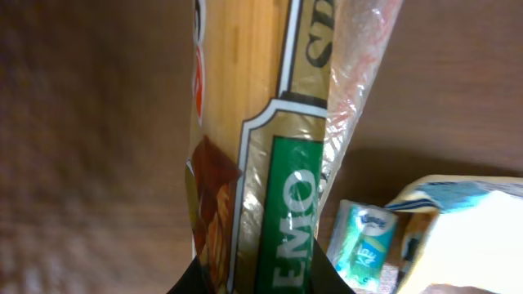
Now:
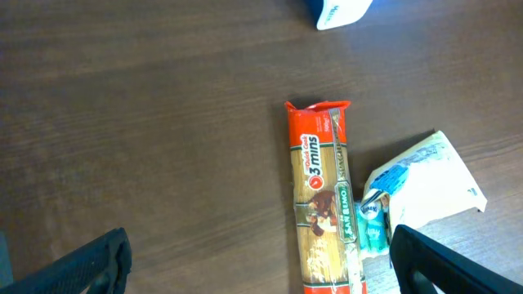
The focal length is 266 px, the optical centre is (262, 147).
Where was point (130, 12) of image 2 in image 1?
out of view
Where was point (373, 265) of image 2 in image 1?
out of view
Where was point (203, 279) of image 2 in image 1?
[172, 265]
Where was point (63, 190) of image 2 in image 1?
[30, 96]
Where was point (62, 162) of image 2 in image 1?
[38, 59]
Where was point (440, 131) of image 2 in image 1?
out of view
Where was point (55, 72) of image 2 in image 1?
out of view
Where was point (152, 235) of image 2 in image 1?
[124, 189]
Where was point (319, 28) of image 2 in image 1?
out of view
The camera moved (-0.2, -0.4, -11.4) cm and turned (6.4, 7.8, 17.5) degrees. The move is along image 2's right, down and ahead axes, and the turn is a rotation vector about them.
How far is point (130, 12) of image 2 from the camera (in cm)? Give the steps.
Same point in image 1: out of view, so can't triangulate
Depth by eye ~ 38.4 cm
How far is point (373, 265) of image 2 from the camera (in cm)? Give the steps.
Same point in image 1: out of view, so can't triangulate
Depth by eye ~ 39.1 cm
